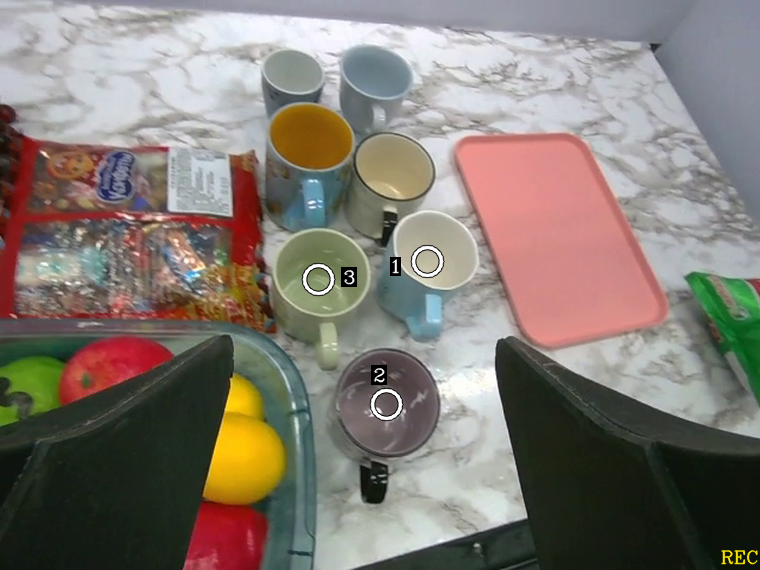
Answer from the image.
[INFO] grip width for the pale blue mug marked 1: 7.3 cm.
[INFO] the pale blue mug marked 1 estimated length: 11.5 cm.
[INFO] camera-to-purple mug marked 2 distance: 46.4 cm.
